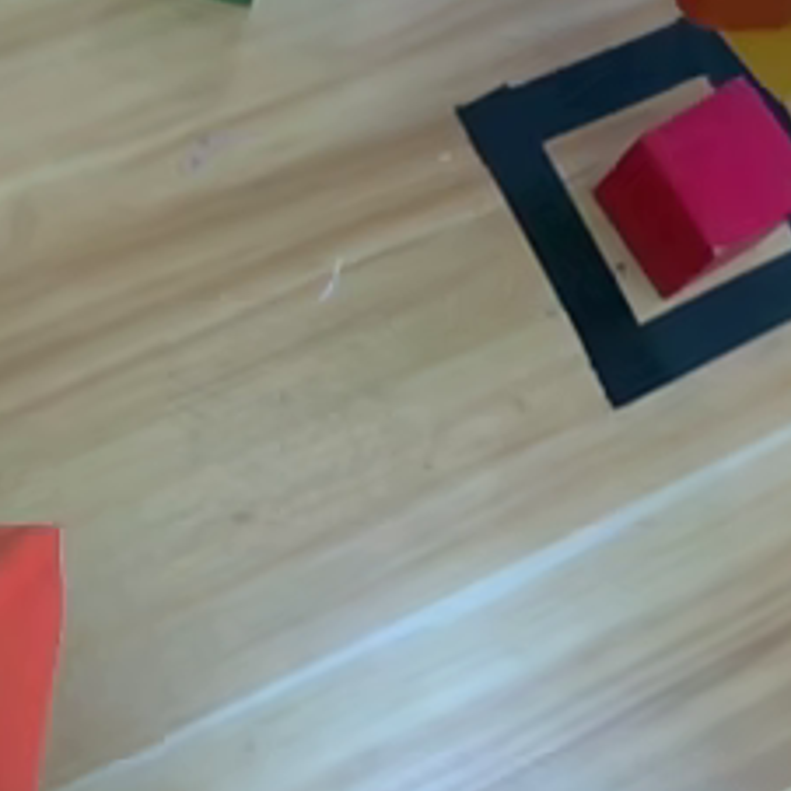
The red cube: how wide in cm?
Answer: 5.3
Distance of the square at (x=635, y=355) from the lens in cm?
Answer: 41.0
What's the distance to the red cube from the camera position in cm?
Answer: 38.2
